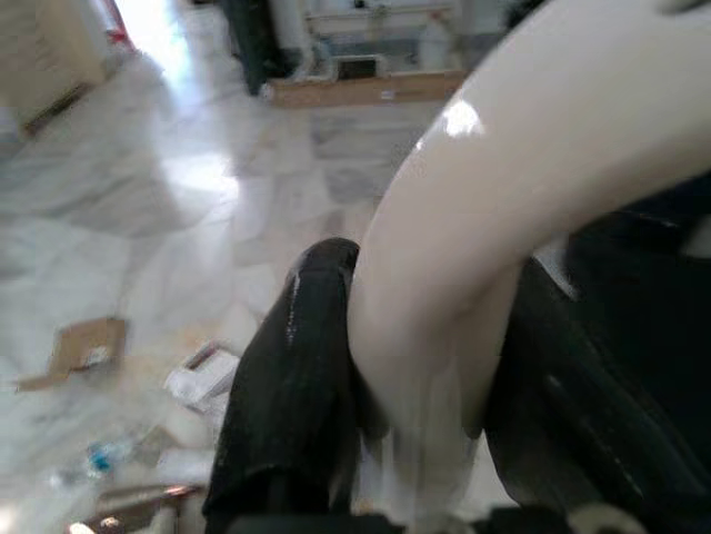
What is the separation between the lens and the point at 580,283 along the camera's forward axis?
32.82 inches

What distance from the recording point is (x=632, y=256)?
836 millimetres

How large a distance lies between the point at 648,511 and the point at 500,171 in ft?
0.211

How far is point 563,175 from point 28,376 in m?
1.235

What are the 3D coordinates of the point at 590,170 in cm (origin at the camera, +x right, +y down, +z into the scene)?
(3.6, -1.4, 7.0)

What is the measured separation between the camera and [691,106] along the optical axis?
2.40 inches

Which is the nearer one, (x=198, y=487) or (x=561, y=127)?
(x=561, y=127)

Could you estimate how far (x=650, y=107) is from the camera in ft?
0.208

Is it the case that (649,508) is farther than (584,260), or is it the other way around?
(584,260)

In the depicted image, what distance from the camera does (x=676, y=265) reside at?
2.697ft

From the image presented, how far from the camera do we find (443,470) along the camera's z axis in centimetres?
7.8

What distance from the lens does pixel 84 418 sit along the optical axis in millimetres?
914

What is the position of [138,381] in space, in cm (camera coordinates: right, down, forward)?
(-47.0, 26.0, 97.0)

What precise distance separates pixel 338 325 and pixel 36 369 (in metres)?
1.213

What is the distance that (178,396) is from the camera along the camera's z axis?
912 mm

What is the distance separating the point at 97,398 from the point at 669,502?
42.67 inches

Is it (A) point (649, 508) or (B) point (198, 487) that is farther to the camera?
(B) point (198, 487)

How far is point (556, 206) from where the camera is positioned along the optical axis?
0.075 metres

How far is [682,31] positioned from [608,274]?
86.5 centimetres

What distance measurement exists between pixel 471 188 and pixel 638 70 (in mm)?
29

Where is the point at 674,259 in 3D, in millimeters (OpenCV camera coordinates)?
(585, -1, 829)
